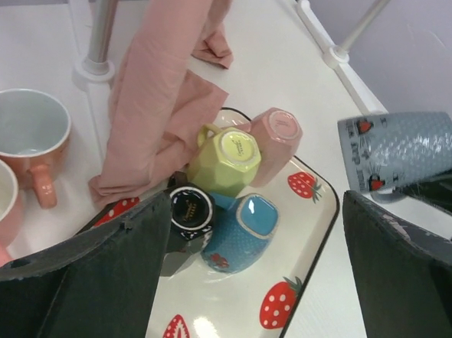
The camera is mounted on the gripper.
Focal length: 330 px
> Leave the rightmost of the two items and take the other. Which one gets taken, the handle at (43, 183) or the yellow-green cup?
The handle.
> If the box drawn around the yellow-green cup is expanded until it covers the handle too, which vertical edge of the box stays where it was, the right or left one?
Right.
